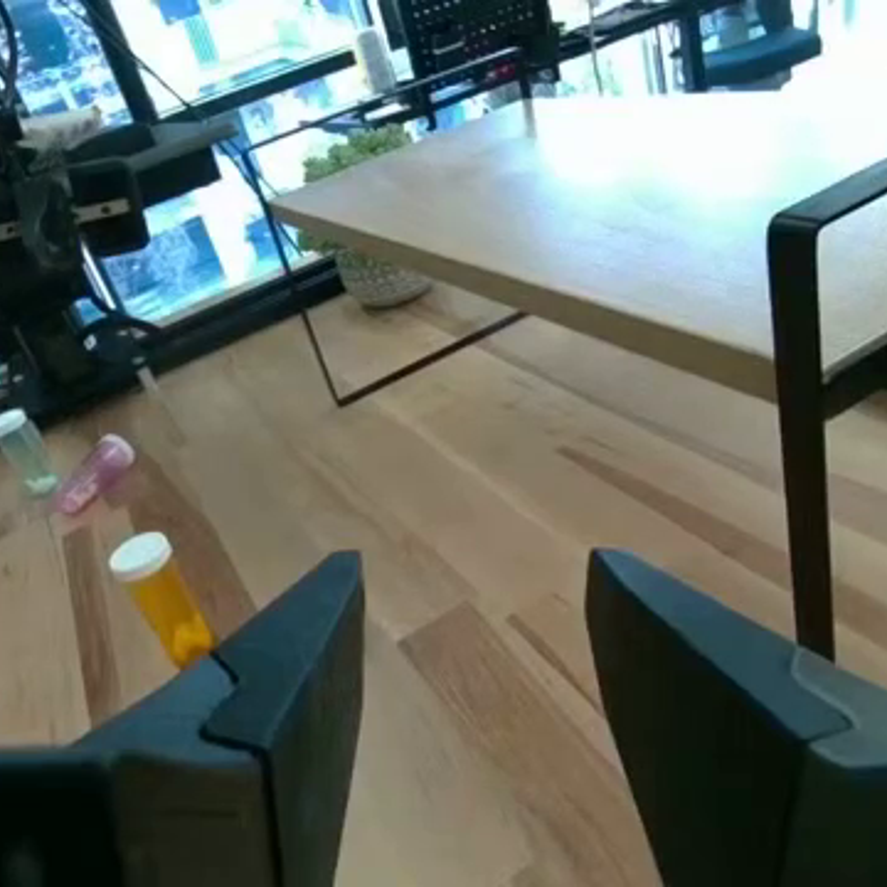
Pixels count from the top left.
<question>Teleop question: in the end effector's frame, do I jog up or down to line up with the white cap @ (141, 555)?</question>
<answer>Shift down.</answer>
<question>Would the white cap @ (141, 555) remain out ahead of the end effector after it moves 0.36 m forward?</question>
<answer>No</answer>
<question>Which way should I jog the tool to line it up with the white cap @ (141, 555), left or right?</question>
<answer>Hmm, left.</answer>
